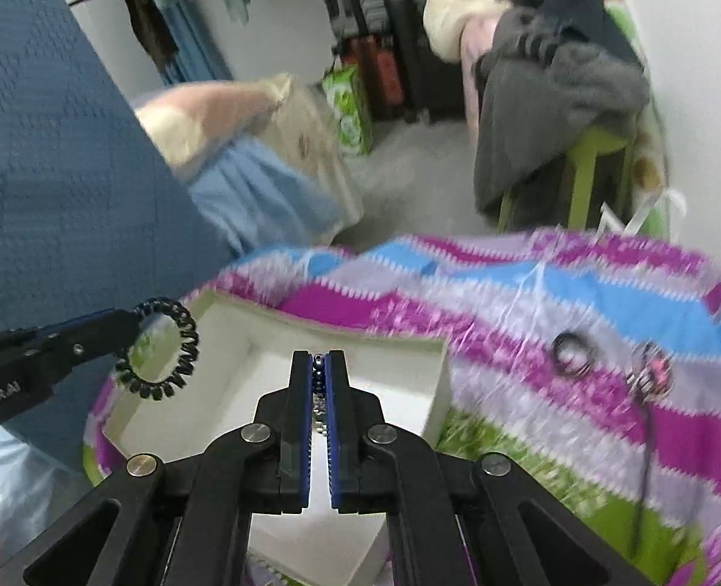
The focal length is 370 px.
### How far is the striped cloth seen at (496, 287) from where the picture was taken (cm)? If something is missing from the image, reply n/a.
Somewhere near 37.8 cm.

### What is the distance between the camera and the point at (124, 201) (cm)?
The depth is 31.7 cm.

